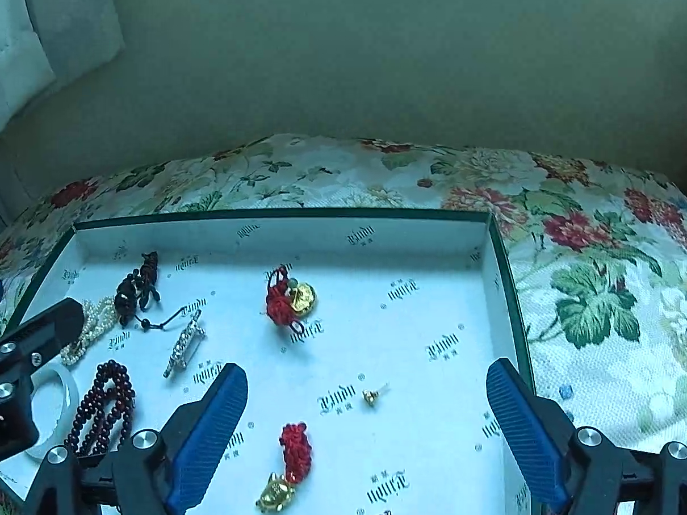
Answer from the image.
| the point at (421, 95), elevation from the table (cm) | 1.9 |
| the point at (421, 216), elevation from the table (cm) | 3.2 |
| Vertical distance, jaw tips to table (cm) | 3.8 |
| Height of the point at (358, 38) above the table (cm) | 9.1 |
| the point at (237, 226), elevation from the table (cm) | 2.4 |
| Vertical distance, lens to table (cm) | 15.9 |
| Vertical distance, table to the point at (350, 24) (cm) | 10.9 |
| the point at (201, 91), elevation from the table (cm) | 5.1 |
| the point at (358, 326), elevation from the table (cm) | 0.0 |
